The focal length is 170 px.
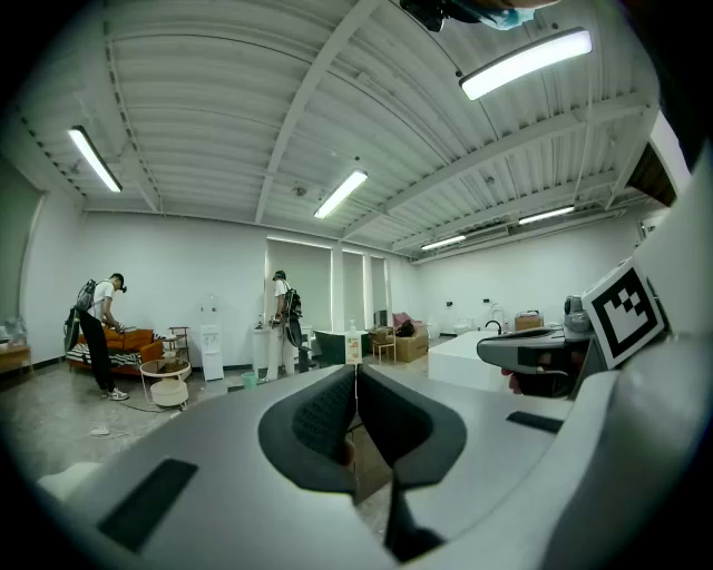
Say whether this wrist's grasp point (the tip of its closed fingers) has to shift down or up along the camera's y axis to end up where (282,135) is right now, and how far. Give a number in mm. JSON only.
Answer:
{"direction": "up", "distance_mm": 1539}

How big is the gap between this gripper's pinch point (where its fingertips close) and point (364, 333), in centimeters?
389.1

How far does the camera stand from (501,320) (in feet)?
12.48

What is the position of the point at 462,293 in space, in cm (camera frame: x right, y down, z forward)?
(349.1, 35.6, 485.2)

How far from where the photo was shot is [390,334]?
3633 millimetres

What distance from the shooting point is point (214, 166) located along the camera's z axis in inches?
63.60

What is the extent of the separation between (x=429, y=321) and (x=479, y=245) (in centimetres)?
303.1

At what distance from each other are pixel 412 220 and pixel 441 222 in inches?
30.18

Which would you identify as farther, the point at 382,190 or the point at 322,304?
the point at 322,304

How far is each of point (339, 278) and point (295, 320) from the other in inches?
80.95

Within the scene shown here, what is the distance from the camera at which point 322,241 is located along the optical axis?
13.598 feet

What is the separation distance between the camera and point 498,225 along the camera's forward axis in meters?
3.38

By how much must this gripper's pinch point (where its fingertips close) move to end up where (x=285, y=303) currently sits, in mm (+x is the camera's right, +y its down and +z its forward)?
(-1011, 262, 2296)

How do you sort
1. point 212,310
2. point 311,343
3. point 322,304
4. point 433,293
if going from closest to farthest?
point 212,310
point 311,343
point 322,304
point 433,293

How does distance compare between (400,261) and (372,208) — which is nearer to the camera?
(372,208)

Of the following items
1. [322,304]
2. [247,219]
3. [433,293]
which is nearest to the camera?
[247,219]

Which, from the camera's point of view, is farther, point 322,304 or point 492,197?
point 322,304

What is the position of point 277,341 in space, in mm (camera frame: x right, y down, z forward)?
(-1158, 910, 2404)

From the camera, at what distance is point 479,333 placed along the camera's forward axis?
2470 mm

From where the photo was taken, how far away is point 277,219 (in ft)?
10.58

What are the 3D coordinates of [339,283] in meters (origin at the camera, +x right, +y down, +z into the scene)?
(-0.360, 0.028, 4.279)

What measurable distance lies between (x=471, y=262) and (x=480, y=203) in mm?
2450

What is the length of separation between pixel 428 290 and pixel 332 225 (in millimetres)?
4095

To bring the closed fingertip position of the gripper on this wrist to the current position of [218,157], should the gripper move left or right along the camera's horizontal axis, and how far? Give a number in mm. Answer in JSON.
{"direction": "left", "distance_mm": 1691}

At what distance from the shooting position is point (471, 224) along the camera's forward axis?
3272 millimetres

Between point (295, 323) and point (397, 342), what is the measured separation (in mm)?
2078

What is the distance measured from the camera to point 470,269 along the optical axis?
15.469 ft
